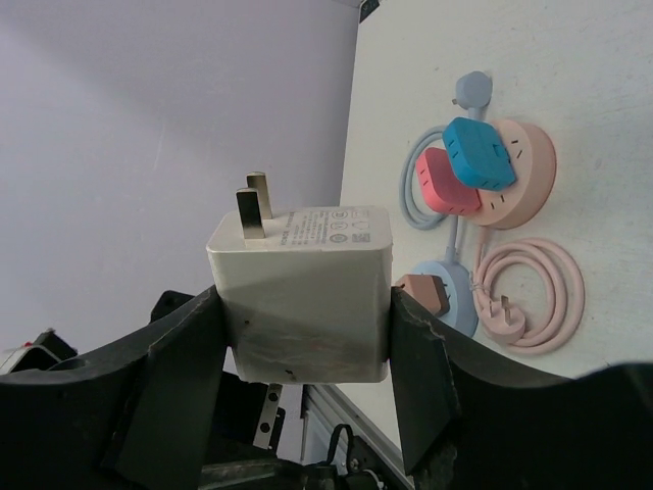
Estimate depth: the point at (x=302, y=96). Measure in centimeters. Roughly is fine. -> ~77 centimeters
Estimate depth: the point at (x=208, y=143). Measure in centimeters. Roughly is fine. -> ~71 centimeters
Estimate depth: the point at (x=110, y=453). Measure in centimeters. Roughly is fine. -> ~6 centimeters
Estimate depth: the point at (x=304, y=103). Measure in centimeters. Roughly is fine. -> ~77 centimeters
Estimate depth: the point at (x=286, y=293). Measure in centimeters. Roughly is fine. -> ~12 centimeters
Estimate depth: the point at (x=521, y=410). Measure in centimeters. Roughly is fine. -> ~5 centimeters
